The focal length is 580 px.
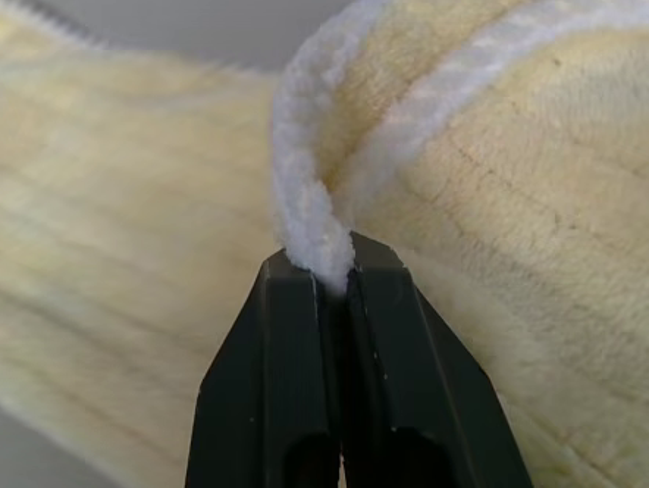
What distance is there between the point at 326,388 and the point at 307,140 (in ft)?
0.131

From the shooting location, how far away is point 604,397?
83 millimetres

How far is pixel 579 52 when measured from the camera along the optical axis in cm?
10.7

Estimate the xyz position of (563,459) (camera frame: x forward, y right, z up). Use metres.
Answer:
(0.079, 0.031, -0.028)

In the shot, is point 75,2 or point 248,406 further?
point 75,2

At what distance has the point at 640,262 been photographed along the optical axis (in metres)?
0.091

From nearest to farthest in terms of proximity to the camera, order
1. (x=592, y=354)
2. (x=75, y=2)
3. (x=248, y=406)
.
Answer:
1. (x=248, y=406)
2. (x=592, y=354)
3. (x=75, y=2)

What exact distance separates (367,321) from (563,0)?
76 millimetres

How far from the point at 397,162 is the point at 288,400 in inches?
2.26

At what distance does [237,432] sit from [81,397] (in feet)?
0.277

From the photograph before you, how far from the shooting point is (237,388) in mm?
65

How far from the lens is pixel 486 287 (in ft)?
0.315

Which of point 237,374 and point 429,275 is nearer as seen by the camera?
point 237,374

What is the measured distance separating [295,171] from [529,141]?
0.144 feet

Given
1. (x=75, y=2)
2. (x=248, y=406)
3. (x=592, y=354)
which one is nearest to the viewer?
(x=248, y=406)

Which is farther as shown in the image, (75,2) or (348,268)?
(75,2)

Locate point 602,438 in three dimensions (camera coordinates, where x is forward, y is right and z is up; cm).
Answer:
(8.0, 3.6, -2.5)

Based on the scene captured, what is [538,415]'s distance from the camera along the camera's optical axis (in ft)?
0.274

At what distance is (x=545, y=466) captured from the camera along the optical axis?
0.079 metres

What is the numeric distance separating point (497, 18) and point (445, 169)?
31 millimetres

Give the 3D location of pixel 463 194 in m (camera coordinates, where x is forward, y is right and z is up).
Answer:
(0.103, 0.024, 0.009)

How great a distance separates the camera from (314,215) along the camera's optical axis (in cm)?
8.2

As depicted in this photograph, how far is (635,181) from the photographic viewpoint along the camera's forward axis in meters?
0.098
